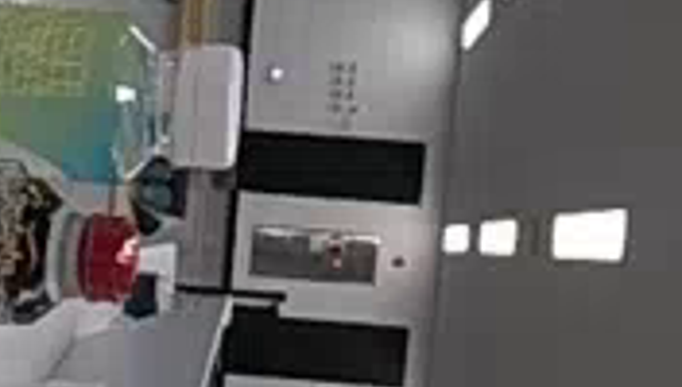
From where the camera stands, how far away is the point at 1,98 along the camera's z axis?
23.9cm

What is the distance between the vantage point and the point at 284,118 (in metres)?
6.367

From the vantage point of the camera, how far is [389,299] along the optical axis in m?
6.960

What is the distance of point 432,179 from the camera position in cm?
700.6

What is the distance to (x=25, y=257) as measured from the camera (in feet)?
1.004

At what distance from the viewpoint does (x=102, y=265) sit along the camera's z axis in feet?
1.057
